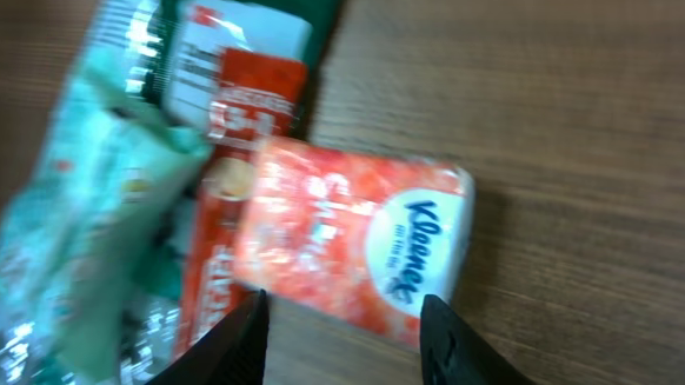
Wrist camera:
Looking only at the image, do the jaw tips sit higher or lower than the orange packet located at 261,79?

Lower

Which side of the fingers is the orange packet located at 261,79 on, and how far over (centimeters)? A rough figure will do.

Left 3 cm

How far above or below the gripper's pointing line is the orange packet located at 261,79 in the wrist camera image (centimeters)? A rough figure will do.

Up 4 cm

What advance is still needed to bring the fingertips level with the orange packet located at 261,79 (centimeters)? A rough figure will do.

8 cm

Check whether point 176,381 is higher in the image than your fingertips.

No

